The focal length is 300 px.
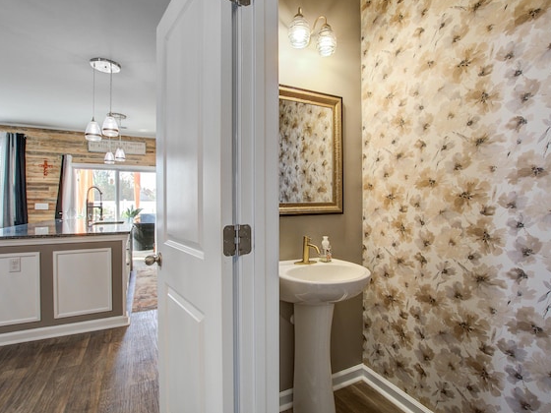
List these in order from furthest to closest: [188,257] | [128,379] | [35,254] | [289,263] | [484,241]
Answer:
[35,254], [128,379], [289,263], [484,241], [188,257]

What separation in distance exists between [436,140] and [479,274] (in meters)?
0.66

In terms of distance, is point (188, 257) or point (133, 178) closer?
point (188, 257)

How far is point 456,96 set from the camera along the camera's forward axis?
1392 mm

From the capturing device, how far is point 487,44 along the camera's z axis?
126 cm

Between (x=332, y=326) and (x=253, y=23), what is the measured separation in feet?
5.41

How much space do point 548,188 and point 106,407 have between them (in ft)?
7.84

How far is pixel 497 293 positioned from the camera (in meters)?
1.25

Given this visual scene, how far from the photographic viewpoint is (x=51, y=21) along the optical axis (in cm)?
227

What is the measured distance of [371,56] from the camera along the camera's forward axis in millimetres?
1858

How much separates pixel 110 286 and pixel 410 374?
259 centimetres

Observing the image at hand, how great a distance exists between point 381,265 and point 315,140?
0.86 meters

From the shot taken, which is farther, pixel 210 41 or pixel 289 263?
pixel 289 263

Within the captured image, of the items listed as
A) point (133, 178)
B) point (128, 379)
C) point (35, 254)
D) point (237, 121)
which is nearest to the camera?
point (237, 121)

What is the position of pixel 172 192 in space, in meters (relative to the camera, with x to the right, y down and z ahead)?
(-0.42, -0.06, 1.24)

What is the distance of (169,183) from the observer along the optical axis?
1.28m

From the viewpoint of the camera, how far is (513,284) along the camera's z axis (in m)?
1.19

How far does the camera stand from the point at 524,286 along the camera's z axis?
45.6 inches

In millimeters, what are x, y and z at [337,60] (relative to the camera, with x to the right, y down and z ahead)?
(385, -899, 1846)

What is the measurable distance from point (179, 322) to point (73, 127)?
18.7 feet

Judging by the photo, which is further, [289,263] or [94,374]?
[94,374]

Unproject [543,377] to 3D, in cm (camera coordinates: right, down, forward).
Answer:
(99, 63, 111)

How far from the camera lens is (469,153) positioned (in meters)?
1.34
